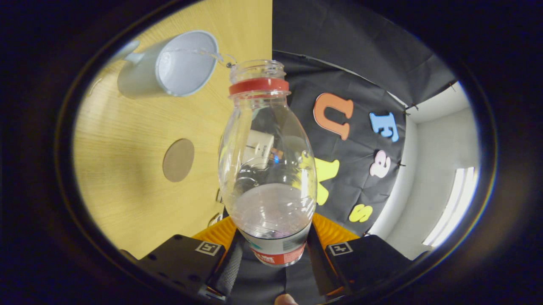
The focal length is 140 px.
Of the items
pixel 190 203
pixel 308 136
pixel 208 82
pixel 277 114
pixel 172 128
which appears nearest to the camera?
pixel 277 114

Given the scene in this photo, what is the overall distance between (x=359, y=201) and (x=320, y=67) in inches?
50.52

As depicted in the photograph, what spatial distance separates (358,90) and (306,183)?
1.21 m

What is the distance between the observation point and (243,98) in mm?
75

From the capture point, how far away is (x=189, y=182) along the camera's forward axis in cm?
33.3

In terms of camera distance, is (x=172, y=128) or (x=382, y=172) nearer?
(x=172, y=128)

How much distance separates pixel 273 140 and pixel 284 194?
0.04 m

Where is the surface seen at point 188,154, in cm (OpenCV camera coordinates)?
(-22.2, -1.0, 30.6)

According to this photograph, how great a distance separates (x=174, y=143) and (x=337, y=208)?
1.05m

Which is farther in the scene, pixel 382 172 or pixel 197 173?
pixel 382 172

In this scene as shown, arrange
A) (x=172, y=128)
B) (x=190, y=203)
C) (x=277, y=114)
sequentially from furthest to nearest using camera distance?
(x=190, y=203)
(x=172, y=128)
(x=277, y=114)

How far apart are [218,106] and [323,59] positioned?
2.997 feet

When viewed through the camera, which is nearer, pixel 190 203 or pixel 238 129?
pixel 238 129

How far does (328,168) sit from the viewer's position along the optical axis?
874 mm

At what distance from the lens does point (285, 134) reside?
0.254 ft

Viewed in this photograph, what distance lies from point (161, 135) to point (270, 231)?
0.879 ft

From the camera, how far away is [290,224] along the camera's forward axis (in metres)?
0.09

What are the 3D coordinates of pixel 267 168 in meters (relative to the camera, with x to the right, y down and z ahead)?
(-0.004, 0.007, 0.077)

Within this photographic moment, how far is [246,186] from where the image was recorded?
0.08m

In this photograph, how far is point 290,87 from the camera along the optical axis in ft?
2.68

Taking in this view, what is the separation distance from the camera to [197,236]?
86 millimetres

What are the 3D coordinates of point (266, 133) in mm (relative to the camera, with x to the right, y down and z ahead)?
(-5, -15, 75)

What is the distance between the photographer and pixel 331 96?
0.86m
